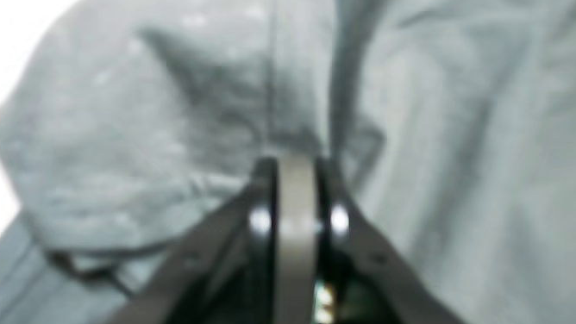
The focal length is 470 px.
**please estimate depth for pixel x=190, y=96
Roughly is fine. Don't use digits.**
Five inches.

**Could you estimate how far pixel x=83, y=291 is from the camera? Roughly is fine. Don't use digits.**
Five inches.

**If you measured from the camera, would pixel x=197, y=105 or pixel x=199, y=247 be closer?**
Pixel x=199, y=247.

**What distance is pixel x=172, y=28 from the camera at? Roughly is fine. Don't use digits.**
Five inches.

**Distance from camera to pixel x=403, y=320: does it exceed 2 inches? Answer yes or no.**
Yes.

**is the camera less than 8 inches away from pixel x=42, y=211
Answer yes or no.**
Yes.

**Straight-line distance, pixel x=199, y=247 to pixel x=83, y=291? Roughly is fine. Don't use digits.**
Two inches.

